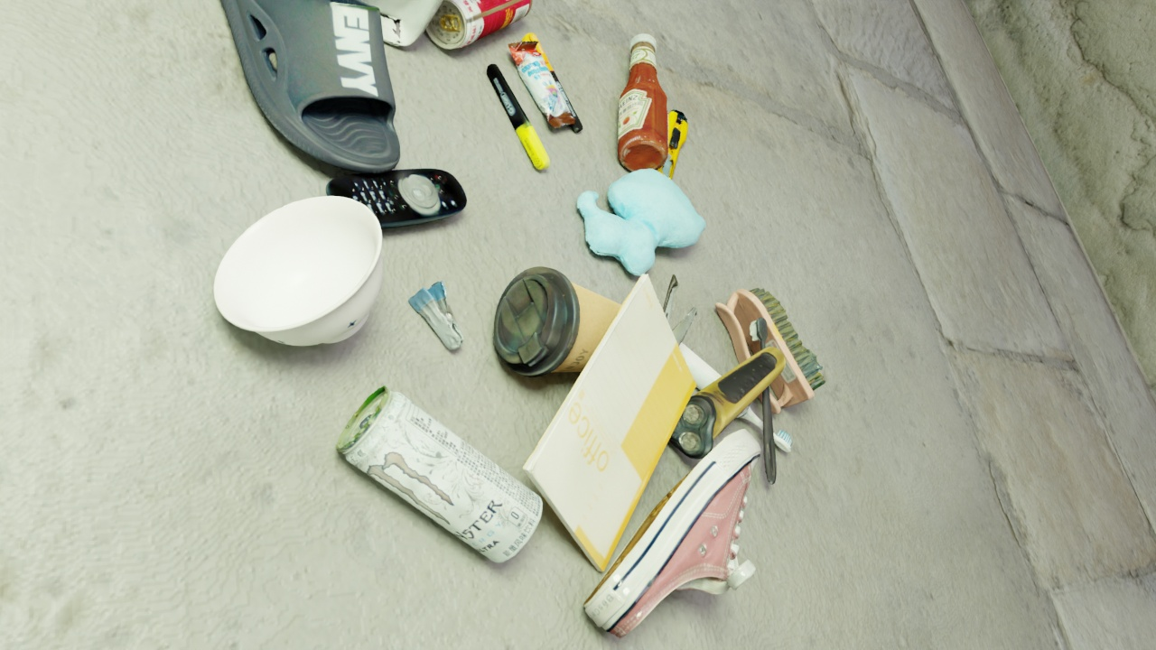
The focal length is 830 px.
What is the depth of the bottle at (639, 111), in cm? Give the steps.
Edge pixels: (643, 34), (642, 169)
Real span across the view ≈ 16.2 cm
Span in the image = √((643 - 642)² + (169 - 34)²) = 135 px
Depth = focal length × real span / span in the image = 830 × 16.2 / 135 = 99.6 cm
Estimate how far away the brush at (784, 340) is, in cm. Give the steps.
Edge pixels: (733, 292), (804, 401)
Real span across the view ≈ 14.8 cm
Span in the image = √((804 - 733)² + (401 - 292)²) = 130 px
Depth = focal length × real span / span in the image = 830 × 14.8 / 130 = 94.5 cm
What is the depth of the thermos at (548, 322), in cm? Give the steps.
Edge pixels: (498, 301), (593, 352)
Real span across the view ≈ 9.4 cm
Span in the image = √((593 - 498)² + (352 - 301)²) = 108 px
Depth = focal length × real span / span in the image = 830 × 9.4 / 108 = 72.2 cm
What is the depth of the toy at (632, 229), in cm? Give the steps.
Edge pixels: (589, 249), (684, 193)
Real span across the view ≈ 12.0 cm
Span in the image = √((684 - 589)² + (249 - 193)²) = 110 px
Depth = focal length × real span / span in the image = 830 × 12.0 / 110 = 90.5 cm
